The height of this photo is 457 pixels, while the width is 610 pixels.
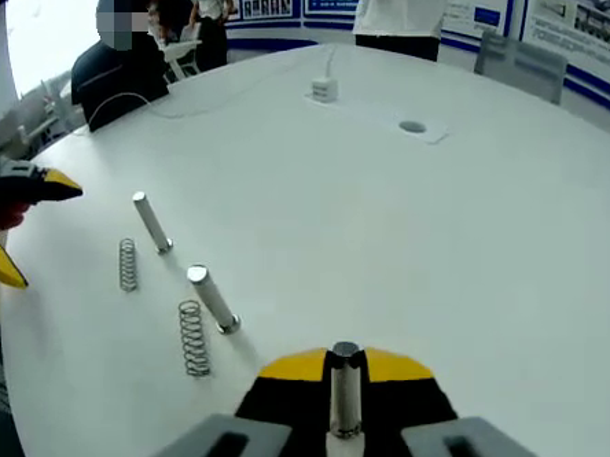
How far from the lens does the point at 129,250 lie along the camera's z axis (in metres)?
0.24

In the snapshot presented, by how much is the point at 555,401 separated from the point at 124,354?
297mm

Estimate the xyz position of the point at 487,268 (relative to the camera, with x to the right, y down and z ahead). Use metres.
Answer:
(0.144, 0.034, 0.197)

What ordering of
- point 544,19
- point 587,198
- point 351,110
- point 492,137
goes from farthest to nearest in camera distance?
point 544,19
point 351,110
point 492,137
point 587,198

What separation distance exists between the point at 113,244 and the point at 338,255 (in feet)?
0.73

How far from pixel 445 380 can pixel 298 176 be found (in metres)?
0.24

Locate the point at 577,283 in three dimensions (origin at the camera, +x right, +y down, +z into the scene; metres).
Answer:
(0.237, 0.055, 0.167)

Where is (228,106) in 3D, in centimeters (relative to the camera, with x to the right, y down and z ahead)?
(-14.7, -22.1, 48.9)

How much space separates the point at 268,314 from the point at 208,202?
14.5cm

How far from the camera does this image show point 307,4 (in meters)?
2.21

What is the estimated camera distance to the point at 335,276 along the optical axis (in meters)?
0.21

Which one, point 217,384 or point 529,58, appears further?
point 529,58

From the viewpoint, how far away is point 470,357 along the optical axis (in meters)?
0.15

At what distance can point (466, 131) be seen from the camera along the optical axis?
14.88 inches

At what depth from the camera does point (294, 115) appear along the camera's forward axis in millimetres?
428

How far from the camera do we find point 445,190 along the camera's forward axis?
27.3cm

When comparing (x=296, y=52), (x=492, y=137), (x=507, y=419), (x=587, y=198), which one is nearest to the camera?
(x=507, y=419)

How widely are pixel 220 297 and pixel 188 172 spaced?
21.8 cm

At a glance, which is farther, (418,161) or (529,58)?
(529,58)

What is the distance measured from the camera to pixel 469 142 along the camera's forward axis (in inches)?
13.83

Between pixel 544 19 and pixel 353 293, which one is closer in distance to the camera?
pixel 353 293

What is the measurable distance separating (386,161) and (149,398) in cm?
32.2

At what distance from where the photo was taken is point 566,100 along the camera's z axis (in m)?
1.15
